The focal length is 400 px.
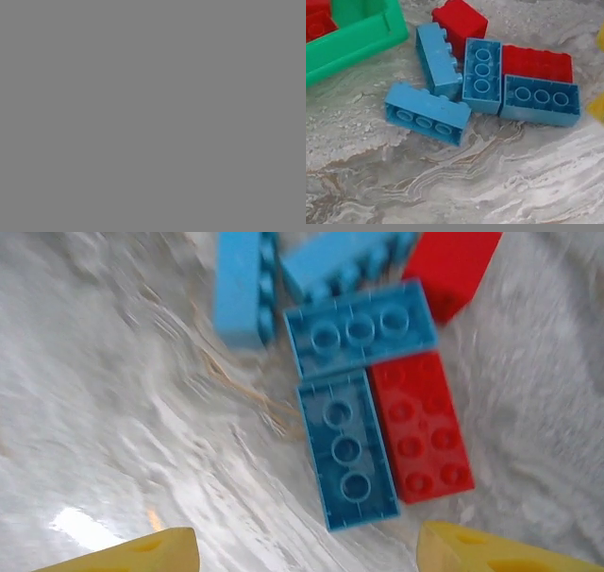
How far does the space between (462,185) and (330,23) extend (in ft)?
0.570

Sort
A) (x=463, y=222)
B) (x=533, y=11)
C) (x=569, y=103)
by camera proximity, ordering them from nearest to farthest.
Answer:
(x=463, y=222) < (x=569, y=103) < (x=533, y=11)

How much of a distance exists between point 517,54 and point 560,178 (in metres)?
0.113

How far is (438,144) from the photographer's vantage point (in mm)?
320

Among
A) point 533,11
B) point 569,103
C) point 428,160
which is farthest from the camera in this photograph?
point 533,11

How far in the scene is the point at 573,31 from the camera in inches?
15.65

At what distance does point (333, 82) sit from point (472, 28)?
0.127 meters

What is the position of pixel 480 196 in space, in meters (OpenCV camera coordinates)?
(0.020, 0.064, 0.302)

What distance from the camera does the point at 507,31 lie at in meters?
0.389

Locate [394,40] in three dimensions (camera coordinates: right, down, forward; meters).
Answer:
(-0.050, -0.059, 0.331)

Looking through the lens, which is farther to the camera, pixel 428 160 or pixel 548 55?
pixel 548 55

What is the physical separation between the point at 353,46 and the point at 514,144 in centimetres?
15.1

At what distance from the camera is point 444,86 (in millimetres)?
315

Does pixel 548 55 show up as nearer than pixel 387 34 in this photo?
No

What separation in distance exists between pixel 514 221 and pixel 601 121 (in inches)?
4.40

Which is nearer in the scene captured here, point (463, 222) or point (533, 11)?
point (463, 222)

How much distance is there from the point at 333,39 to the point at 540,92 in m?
0.169

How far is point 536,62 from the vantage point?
347mm

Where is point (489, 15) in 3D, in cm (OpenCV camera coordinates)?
(3.5, -9.5, 39.7)

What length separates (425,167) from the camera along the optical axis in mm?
309

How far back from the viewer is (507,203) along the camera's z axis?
30.1 centimetres

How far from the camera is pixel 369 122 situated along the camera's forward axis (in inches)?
12.75

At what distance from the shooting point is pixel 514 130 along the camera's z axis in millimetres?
333
